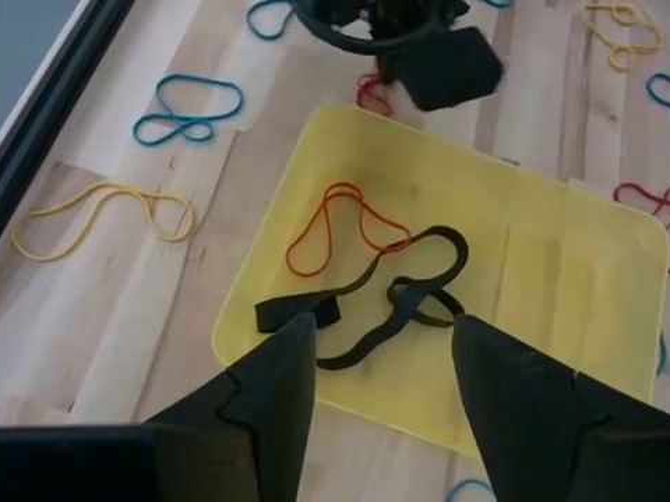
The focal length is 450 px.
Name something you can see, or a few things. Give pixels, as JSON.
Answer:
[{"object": "black band", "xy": [376, 301]}, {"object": "red band", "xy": [344, 193]}]

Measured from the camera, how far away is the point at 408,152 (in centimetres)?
32.9

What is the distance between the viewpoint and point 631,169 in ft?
1.255

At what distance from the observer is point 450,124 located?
38.2 centimetres

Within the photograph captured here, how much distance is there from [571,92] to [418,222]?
202mm

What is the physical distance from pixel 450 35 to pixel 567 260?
19.2 centimetres

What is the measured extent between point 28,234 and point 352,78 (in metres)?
0.278

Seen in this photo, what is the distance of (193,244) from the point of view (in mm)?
332

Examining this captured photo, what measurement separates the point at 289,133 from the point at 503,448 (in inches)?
12.75

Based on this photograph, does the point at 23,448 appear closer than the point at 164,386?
Yes

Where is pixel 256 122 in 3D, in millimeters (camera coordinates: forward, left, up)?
(368, 64, 105)

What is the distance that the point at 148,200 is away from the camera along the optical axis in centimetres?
34.0

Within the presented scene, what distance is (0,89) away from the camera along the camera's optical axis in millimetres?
1276

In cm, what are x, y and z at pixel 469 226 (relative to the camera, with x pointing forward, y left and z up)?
(35.2, -10.6, 1.9)

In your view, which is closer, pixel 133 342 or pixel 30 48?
pixel 133 342

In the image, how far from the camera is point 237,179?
35.1cm

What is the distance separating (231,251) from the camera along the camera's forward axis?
332 millimetres

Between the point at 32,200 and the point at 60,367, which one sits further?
the point at 32,200
